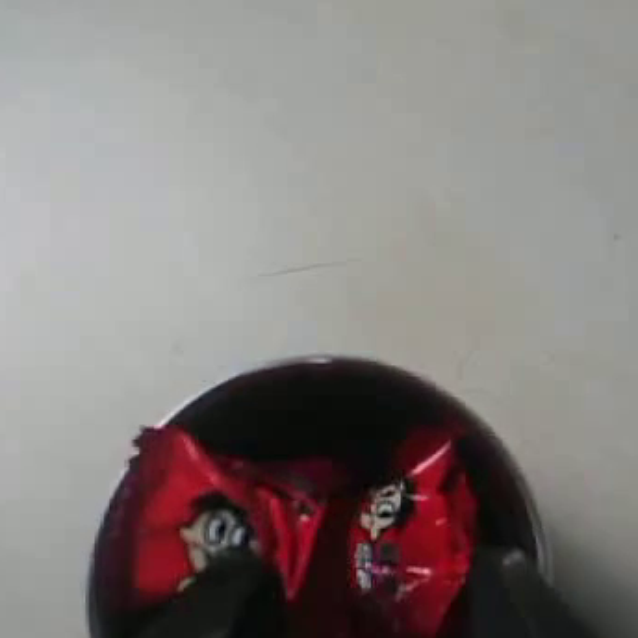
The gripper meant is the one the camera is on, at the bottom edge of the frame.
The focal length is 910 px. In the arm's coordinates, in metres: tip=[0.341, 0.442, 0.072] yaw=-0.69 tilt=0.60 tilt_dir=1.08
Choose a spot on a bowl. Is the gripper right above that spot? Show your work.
Bowl: pixel (345, 408)
Spot straight below the gripper: (383, 610)
Gap right in the picture ≈ -0.007 m
Gap up in the picture ≈ 0.032 m
Picture right, in the arm's axes = (cos(yaw), sin(yaw)) = (cos(-0.69), sin(-0.69)) = (0.771, -0.637)
Picture up, in the arm's axes = (-sin(yaw), cos(yaw)) = (0.637, 0.771)
Move = gap right × picture right + gap up × picture up = -0.007 × (0.771, -0.637) + 0.032 × (0.637, 0.771) = (0.015, 0.029) m
Goal = tip + move = (0.341, 0.442) + (0.015, 0.029) = (0.356, 0.471) m
Distance to move = √(0.015² + 0.029²) = 0.033 m
Lined up (within 0.02 m)? 0.033 ≥ 0.02, so no
